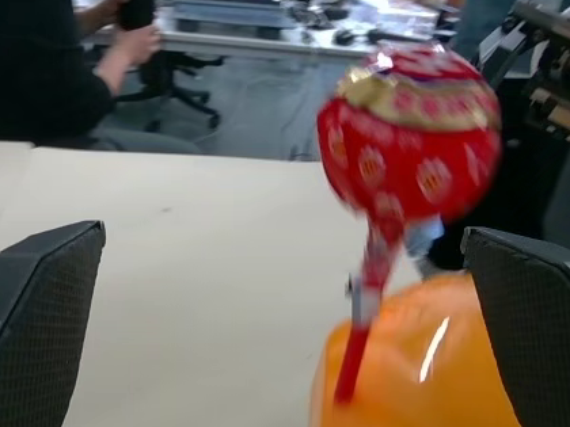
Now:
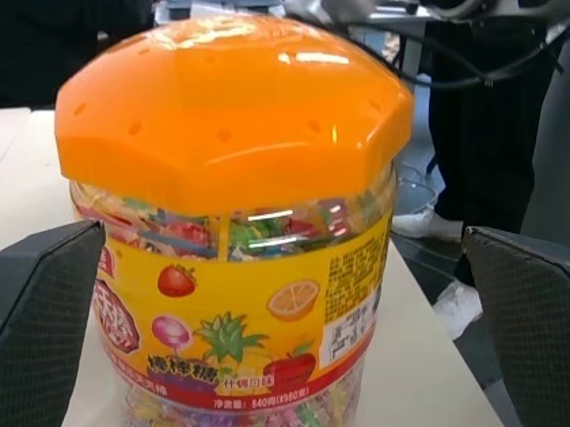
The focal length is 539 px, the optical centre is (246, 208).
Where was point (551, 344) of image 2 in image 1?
on the gripper
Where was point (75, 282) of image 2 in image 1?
on the gripper
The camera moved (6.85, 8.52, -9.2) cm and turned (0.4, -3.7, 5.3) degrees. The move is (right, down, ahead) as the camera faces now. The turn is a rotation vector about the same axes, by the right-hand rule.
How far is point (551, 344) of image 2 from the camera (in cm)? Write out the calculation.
Match in image 1: it moves with the camera, so can't triangulate
Depth: about 7.5 cm
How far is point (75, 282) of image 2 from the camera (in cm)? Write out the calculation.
Match in image 1: it moves with the camera, so can't triangulate
Depth: about 8.5 cm
